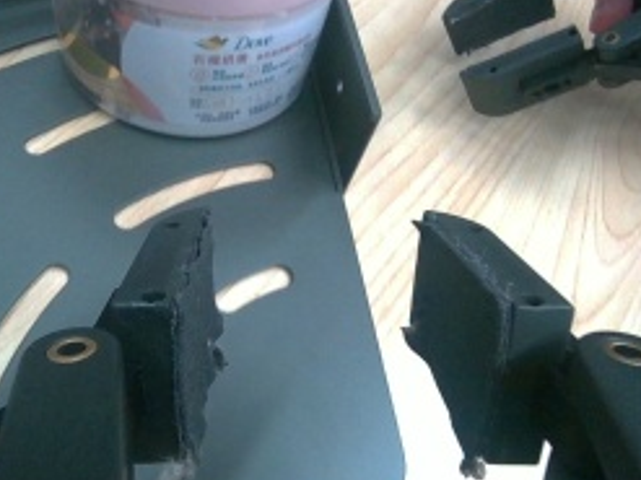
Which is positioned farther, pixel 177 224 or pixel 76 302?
pixel 76 302

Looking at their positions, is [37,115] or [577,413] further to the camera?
[37,115]

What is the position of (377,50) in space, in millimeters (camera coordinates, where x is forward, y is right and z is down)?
(246, 24, -82)

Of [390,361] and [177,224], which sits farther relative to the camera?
[390,361]

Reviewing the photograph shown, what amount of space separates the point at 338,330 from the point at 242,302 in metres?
0.029

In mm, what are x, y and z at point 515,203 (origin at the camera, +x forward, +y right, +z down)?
(218, 72, -14)

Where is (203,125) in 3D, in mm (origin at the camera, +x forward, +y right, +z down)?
(184, -39, -38)

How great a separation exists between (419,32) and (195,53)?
137 mm

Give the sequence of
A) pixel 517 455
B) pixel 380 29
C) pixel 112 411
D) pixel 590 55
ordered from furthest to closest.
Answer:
pixel 380 29 > pixel 590 55 > pixel 517 455 > pixel 112 411

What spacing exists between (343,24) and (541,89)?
3.07 inches

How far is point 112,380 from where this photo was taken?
0.064 meters

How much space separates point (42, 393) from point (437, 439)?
12.4cm

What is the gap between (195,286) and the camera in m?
0.088

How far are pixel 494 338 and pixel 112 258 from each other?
0.383ft

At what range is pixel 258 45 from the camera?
163 millimetres

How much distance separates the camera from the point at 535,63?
20.3 cm

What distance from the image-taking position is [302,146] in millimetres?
202

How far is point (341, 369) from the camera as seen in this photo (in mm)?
161

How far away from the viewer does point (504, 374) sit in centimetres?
8.0

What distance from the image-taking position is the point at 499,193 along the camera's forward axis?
0.718 ft

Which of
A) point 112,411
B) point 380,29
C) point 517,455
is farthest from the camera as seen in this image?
point 380,29

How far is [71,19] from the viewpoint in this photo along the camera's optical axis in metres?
0.161

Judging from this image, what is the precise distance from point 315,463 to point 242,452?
0.019 meters
